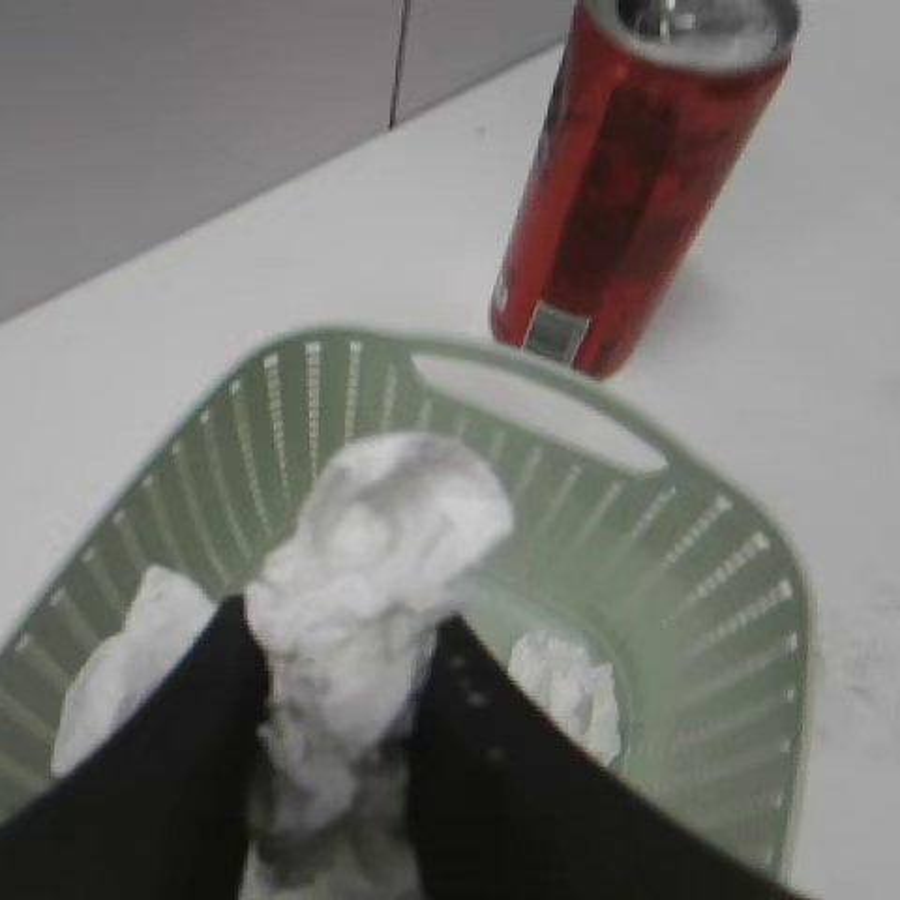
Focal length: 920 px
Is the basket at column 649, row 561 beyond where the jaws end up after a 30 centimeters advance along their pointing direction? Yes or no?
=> No
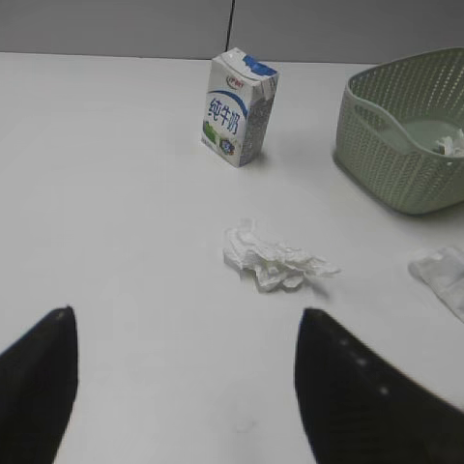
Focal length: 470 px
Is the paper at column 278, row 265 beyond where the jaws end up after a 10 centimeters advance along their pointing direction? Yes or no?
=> Yes
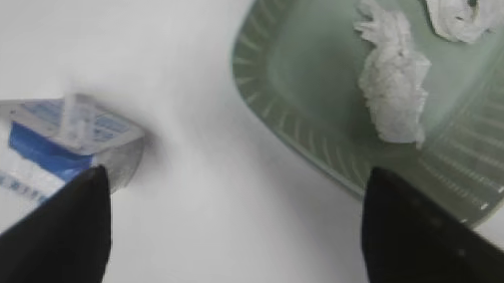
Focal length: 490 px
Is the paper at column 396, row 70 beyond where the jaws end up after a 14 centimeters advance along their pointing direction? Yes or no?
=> Yes
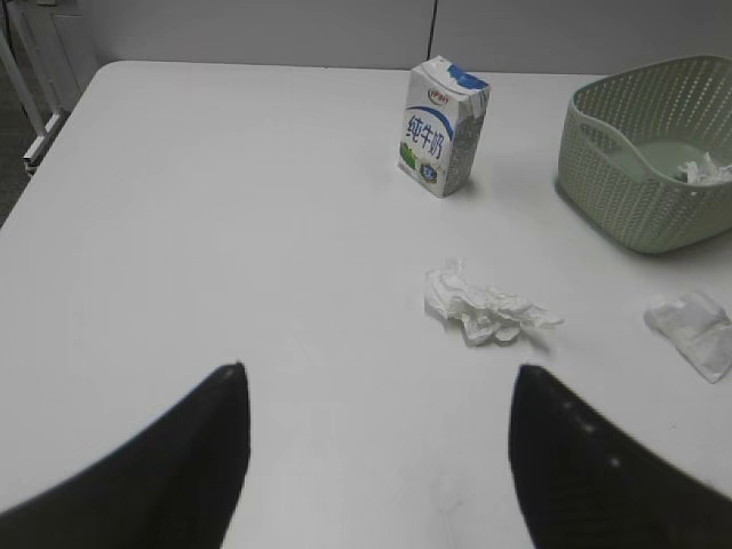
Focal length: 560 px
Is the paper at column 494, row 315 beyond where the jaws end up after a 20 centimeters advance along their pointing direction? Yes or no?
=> Yes
